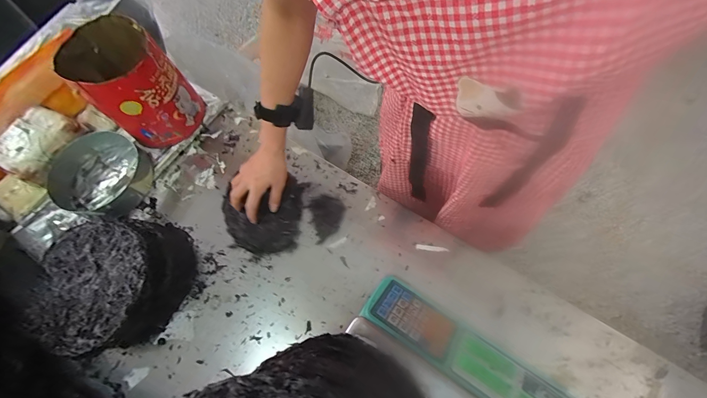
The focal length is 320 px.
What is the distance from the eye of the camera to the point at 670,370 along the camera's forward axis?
0.48 m

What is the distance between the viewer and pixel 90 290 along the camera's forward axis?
50.8 cm

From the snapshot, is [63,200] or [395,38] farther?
[63,200]

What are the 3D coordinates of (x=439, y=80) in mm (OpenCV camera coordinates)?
(79, -108, 291)

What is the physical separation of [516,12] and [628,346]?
0.55 m

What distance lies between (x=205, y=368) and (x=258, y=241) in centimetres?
21.5

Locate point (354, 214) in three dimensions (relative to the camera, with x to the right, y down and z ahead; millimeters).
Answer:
(3, 29, 609)

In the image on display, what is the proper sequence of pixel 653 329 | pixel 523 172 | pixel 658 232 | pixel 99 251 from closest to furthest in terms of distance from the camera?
pixel 523 172
pixel 99 251
pixel 653 329
pixel 658 232

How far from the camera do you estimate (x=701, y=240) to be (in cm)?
115.4

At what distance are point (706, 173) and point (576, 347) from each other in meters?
1.31

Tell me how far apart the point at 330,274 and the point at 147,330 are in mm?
308

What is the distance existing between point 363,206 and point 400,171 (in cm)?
9.9

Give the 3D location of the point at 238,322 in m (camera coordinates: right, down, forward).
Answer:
(-0.196, 0.211, 0.554)

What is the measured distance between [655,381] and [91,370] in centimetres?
88.5

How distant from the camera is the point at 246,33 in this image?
175.3 centimetres

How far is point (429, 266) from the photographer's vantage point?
571 millimetres

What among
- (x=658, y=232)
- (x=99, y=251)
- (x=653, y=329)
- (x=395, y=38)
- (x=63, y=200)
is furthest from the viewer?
(x=658, y=232)

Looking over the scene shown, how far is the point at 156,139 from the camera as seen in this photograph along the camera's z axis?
0.66 meters

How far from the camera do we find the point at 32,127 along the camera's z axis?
2.091 feet

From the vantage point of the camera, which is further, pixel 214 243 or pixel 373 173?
pixel 373 173

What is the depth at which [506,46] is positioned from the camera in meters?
0.23

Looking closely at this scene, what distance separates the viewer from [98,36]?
0.59 m

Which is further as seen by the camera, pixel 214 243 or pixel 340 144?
pixel 340 144
